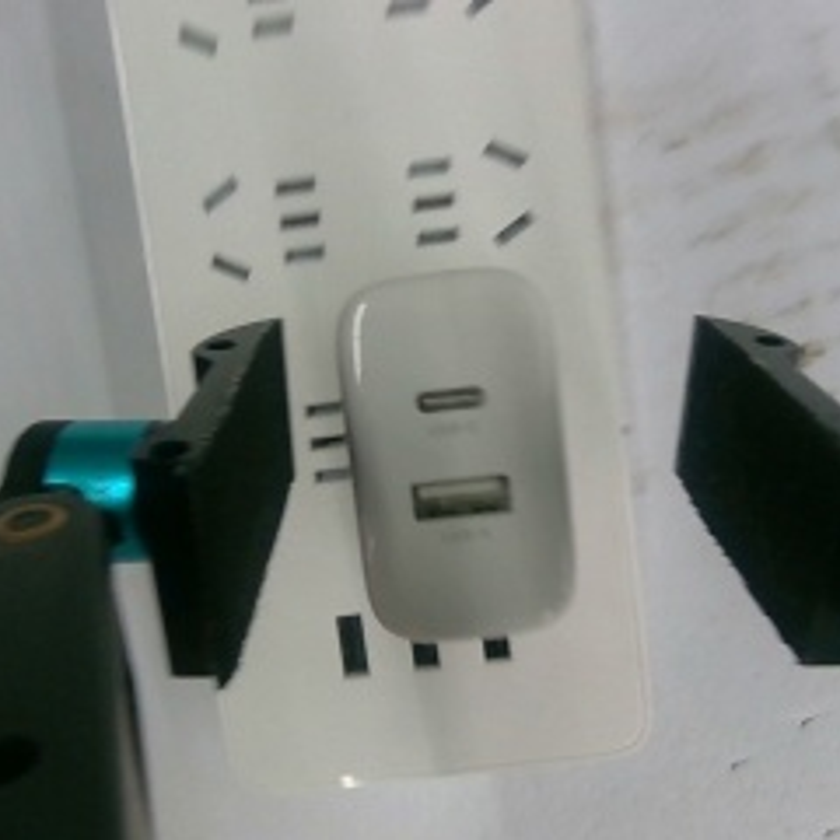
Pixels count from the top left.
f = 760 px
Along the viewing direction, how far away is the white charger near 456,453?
It's 142 mm away.
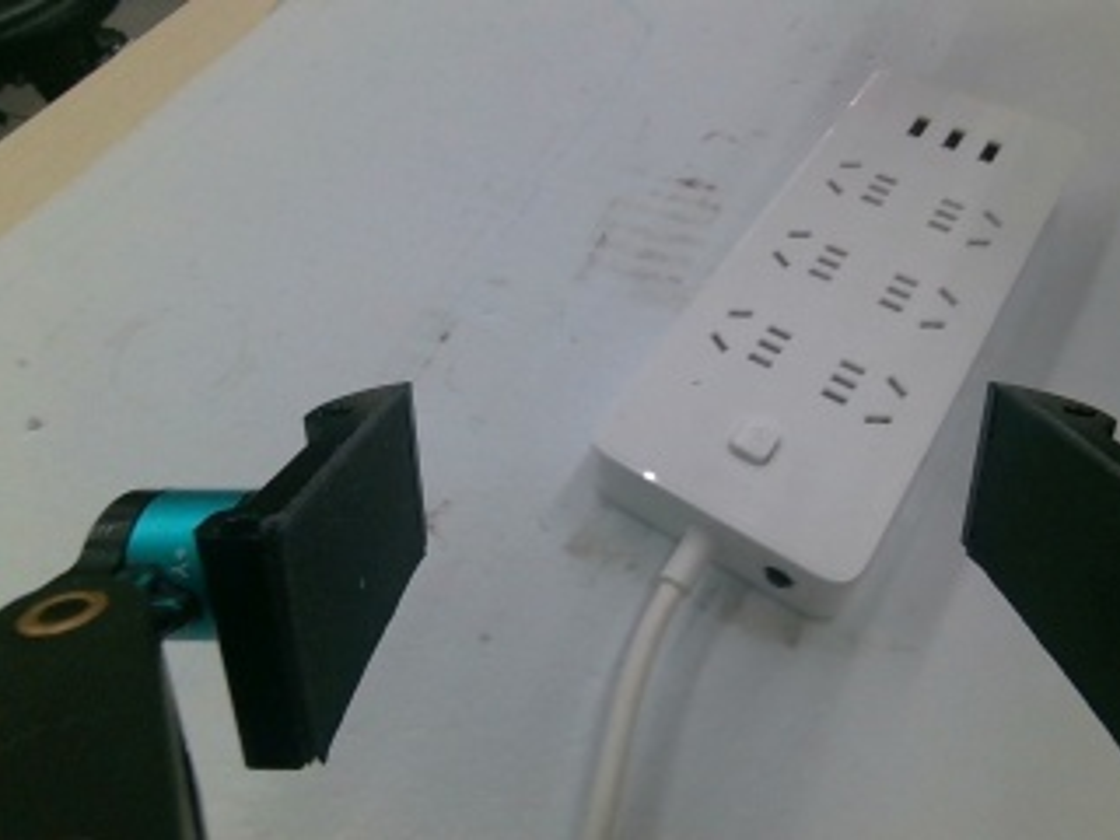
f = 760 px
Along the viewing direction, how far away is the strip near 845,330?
It's 242 mm away.
